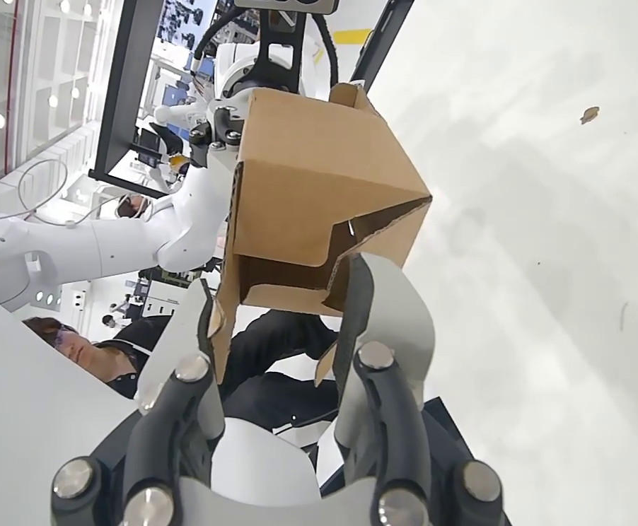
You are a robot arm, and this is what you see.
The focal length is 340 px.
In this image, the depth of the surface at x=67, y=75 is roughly 440 centimetres.
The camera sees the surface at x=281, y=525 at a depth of 6 centimetres.
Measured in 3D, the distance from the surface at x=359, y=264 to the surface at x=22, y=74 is 569 centimetres.
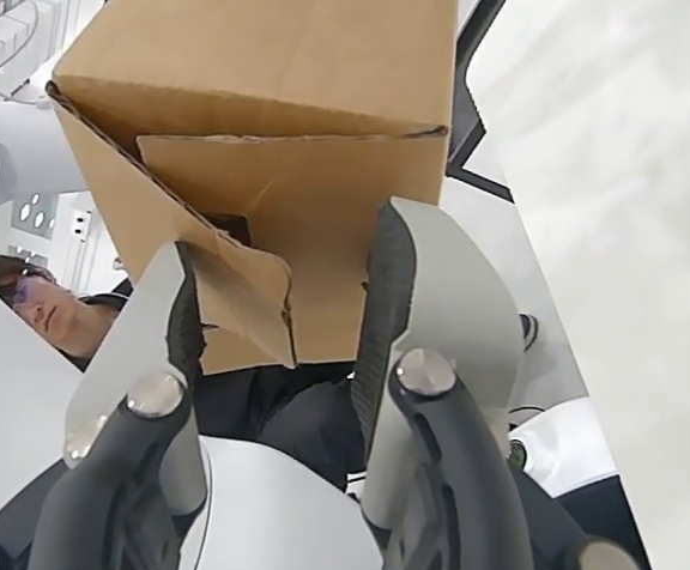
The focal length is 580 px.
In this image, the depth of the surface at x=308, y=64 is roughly 12 centimetres.
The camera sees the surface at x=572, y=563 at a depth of 7 centimetres.
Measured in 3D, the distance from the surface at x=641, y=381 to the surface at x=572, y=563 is 25 centimetres.
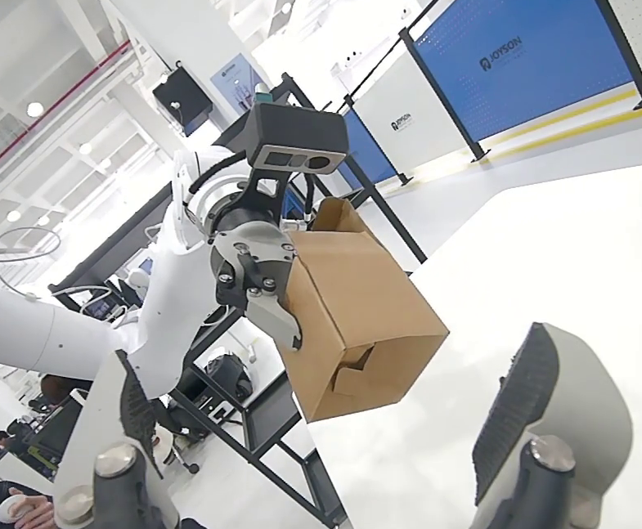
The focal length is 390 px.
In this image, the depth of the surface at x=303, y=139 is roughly 28 centimetres.
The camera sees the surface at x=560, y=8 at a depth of 236 centimetres.
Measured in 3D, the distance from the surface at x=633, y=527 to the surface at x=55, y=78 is 543 centimetres.
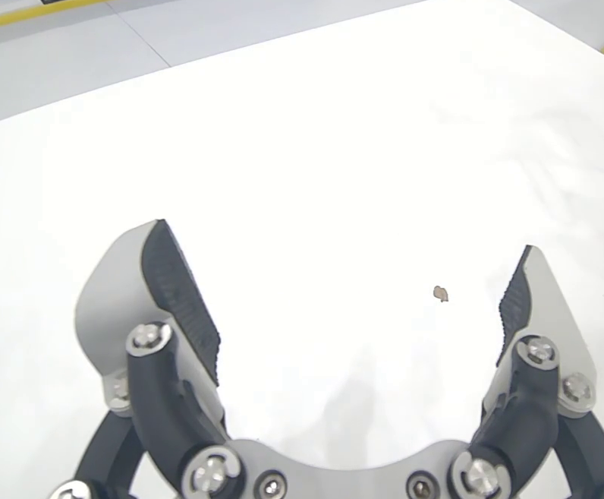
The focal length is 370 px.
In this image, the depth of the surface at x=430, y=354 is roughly 24 centimetres.
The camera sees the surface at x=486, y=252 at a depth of 29 centimetres.
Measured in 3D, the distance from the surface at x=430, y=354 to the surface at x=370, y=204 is 13 centimetres.
